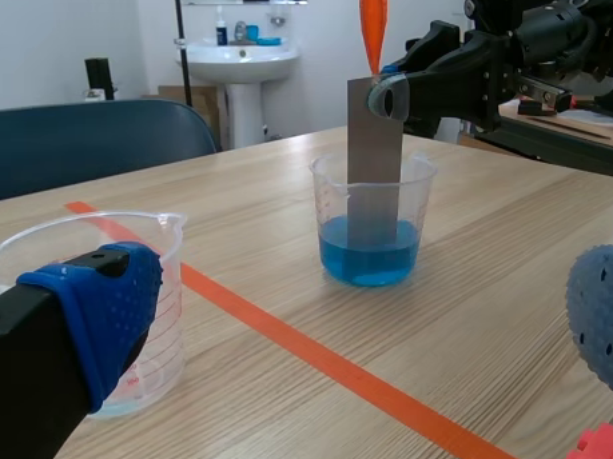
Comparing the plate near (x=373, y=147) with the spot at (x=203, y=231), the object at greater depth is the spot at (x=203, y=231).
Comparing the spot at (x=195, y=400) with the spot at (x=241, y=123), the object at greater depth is the spot at (x=241, y=123).
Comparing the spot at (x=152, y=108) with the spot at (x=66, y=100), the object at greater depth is the spot at (x=66, y=100).
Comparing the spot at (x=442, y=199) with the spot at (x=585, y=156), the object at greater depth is the spot at (x=585, y=156).
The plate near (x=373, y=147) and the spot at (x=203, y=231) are 8.1 inches apart.
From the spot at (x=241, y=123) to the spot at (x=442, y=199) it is 86.9 inches.
